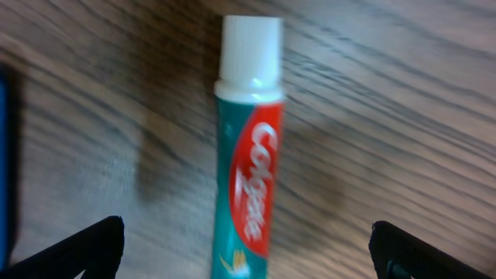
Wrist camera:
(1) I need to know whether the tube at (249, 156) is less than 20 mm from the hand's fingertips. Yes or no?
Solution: No
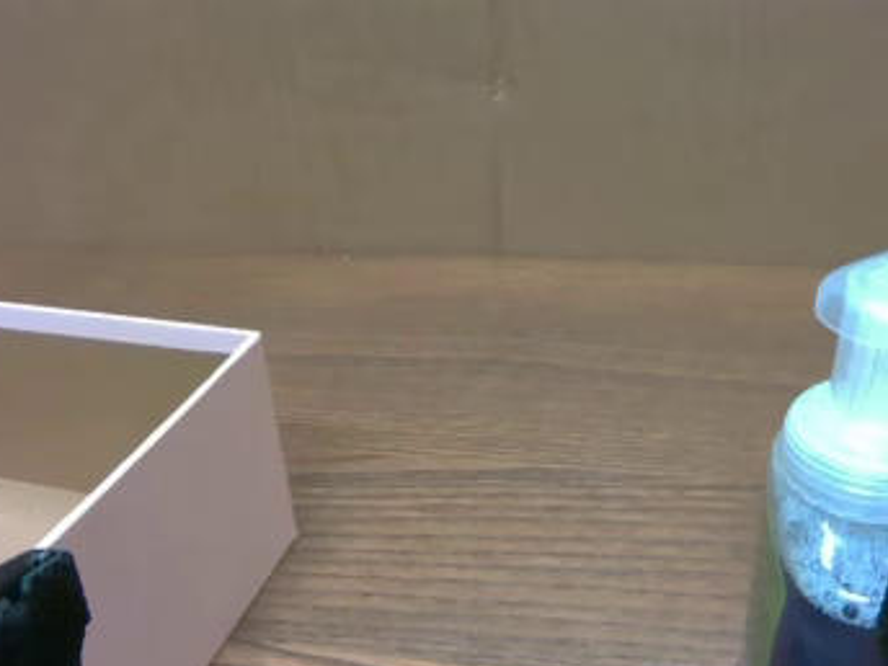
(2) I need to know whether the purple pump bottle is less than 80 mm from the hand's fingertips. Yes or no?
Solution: No
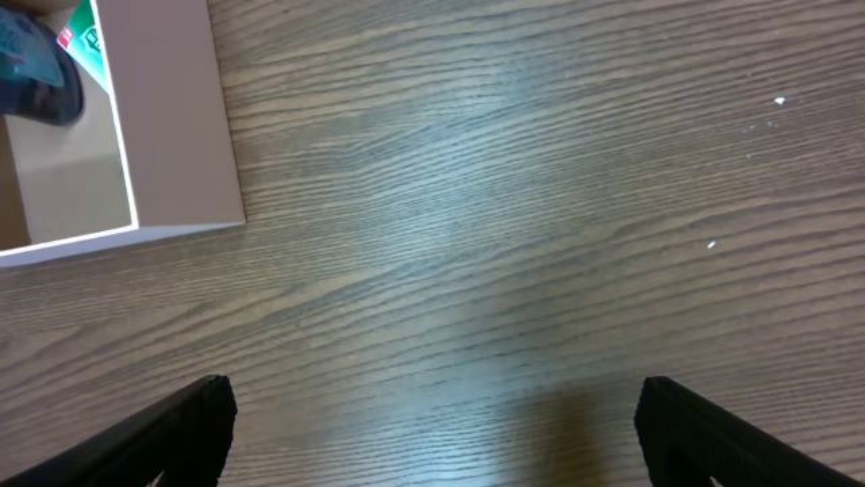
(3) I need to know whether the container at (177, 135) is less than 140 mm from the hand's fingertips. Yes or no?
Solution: No
